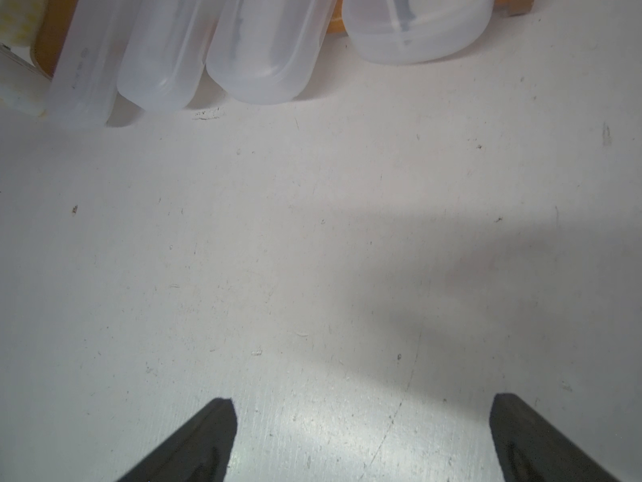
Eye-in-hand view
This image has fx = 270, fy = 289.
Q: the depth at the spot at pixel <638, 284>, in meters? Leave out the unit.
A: 0.104
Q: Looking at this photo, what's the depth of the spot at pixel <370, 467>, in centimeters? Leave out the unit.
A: 13.6
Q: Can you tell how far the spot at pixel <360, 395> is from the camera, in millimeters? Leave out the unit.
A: 145
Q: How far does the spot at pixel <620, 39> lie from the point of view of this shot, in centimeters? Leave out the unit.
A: 12.1
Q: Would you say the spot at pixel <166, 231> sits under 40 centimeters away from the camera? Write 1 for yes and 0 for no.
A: 1
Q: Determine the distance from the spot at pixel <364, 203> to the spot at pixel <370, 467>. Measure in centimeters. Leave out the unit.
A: 13.3
